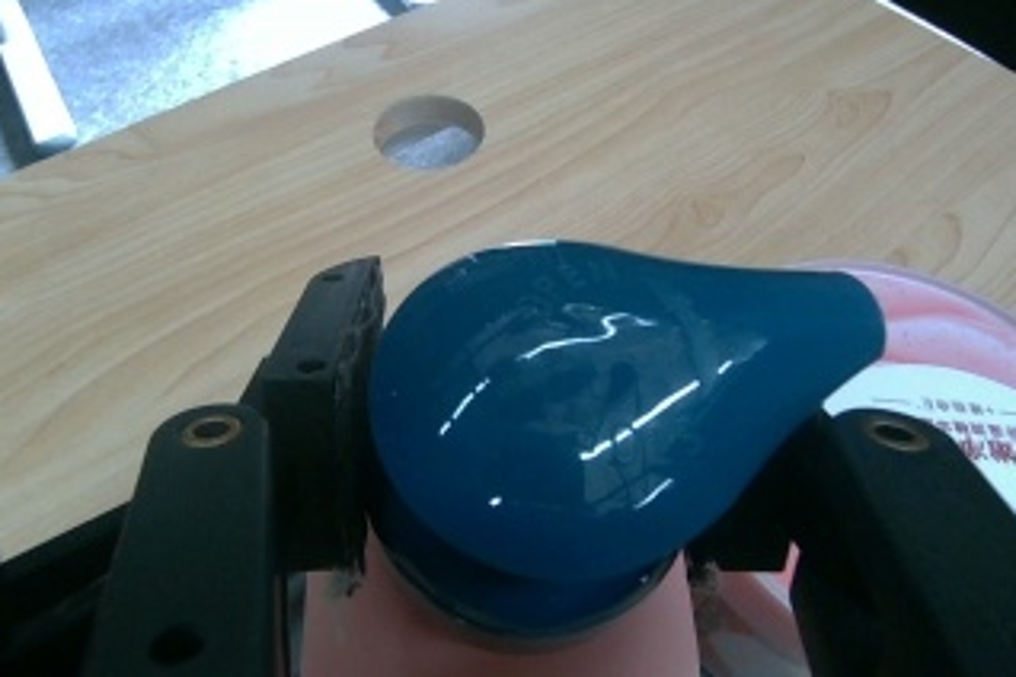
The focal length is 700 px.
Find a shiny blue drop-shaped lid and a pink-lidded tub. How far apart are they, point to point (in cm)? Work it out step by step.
Shiny blue drop-shaped lid: at (599, 378), depth ≈ 7.3 cm
Pink-lidded tub: at (972, 372), depth ≈ 15.4 cm
Difference across the image ≈ 10.2 cm
Depth difference = 15.4 - 7.3 = 8.1 cm
Straight-line distance = √(difference across the image² + depth difference²) = √(10.2² + 8.1²) = 13.0 cm
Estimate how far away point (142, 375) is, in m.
0.242
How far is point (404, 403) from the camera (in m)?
0.076
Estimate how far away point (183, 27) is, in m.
1.395
